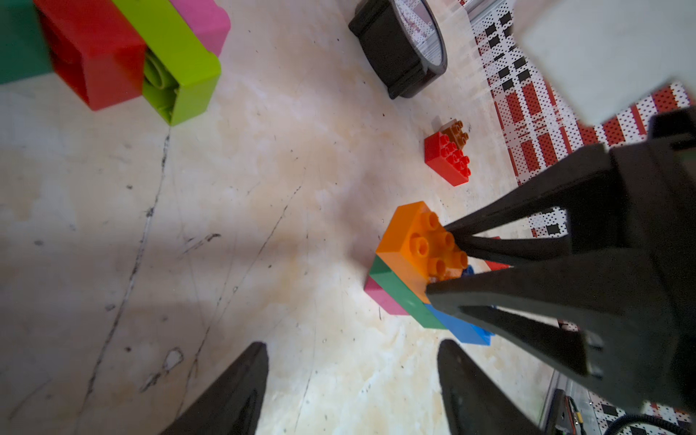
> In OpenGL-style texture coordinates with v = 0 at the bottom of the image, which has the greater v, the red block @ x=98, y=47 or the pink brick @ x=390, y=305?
the red block
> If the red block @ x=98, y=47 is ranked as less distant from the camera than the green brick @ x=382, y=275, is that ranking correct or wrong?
correct
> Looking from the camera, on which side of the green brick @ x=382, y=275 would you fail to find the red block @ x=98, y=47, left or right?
right
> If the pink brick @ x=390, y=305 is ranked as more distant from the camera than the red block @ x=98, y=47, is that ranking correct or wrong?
correct
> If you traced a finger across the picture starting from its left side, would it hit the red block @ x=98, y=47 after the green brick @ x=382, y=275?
no
